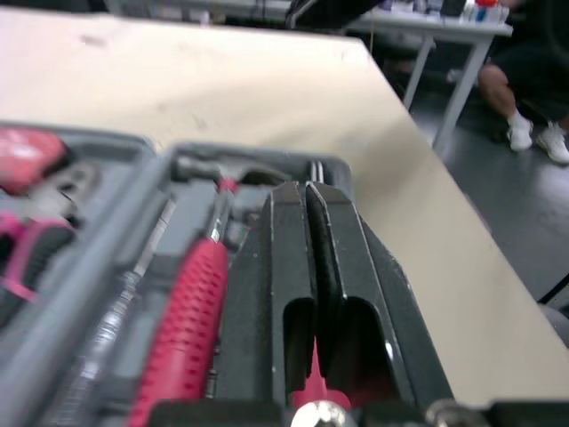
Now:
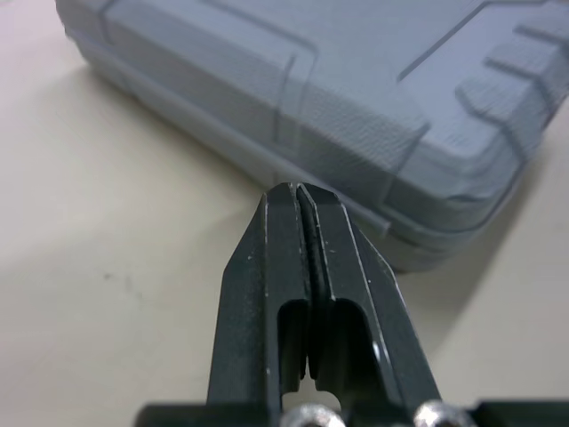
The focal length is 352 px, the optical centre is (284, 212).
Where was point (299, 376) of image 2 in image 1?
on the gripper
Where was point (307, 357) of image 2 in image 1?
on the gripper
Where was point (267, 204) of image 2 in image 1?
on the gripper
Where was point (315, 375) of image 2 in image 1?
on the gripper
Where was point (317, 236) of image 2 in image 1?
on the gripper
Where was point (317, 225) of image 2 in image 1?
on the gripper
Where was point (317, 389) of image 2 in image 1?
on the gripper
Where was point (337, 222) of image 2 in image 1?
on the gripper
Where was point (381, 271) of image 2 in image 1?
on the gripper
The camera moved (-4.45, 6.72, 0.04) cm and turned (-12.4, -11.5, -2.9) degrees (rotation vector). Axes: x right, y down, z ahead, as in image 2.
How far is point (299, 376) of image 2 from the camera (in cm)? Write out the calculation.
In image 1: it moves with the camera, so can't triangulate
Estimated depth ~ 6.4 cm
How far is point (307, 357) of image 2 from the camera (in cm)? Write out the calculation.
In image 1: it moves with the camera, so can't triangulate
Estimated depth ~ 6.3 cm
